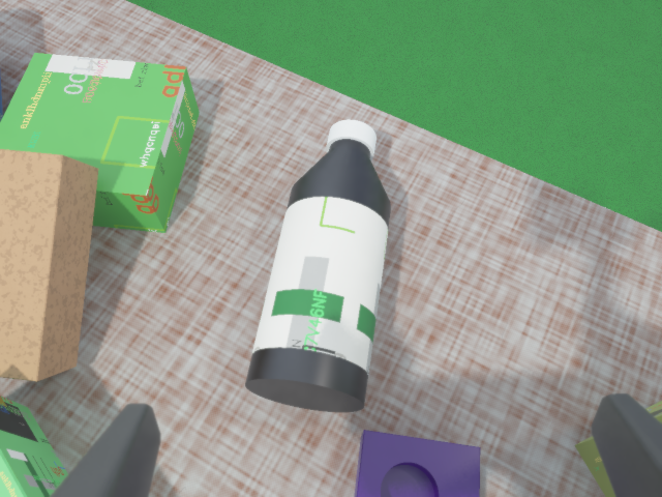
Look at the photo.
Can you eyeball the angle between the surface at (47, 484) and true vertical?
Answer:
0 deg
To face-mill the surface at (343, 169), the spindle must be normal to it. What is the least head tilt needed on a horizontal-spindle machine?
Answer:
64 deg
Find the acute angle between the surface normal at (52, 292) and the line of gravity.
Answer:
89 deg
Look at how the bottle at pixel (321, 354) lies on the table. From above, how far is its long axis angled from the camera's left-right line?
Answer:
81 deg
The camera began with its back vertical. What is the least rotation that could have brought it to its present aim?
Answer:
63 deg
